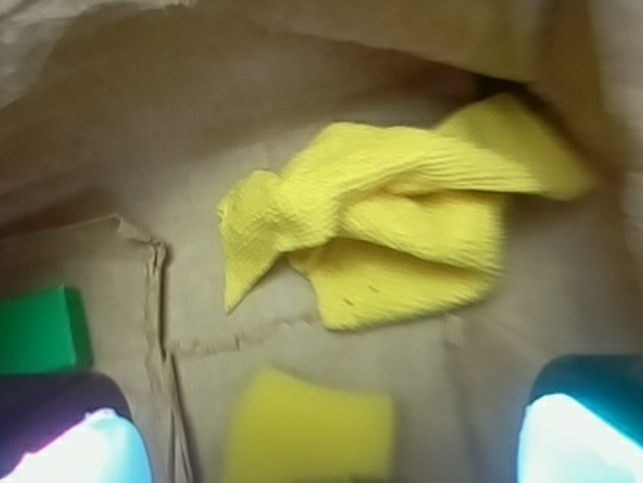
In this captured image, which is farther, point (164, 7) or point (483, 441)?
point (483, 441)

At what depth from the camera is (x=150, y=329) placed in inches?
7.69

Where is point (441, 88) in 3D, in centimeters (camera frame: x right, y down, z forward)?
(4.7, -6.0, 20.0)

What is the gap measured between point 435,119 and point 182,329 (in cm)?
12.8

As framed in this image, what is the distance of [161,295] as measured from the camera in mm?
199

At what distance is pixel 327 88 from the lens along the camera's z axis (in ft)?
0.654

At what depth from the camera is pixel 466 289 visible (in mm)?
187

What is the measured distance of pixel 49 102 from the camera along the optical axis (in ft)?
0.555

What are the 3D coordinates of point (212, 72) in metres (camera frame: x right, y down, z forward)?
(-0.040, -0.062, 0.185)

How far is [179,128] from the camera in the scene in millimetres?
201

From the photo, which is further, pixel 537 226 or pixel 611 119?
pixel 537 226

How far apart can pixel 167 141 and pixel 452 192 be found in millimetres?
112

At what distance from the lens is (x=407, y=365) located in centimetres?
19.5

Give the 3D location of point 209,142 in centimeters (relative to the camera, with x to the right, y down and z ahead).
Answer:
(-4.5, -4.0, 20.7)

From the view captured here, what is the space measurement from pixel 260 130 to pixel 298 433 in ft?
0.381

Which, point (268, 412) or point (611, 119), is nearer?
point (611, 119)

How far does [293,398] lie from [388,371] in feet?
0.133

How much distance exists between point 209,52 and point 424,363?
138mm

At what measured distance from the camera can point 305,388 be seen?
0.175 metres

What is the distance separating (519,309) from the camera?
197mm

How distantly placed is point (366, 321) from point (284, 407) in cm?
4.4
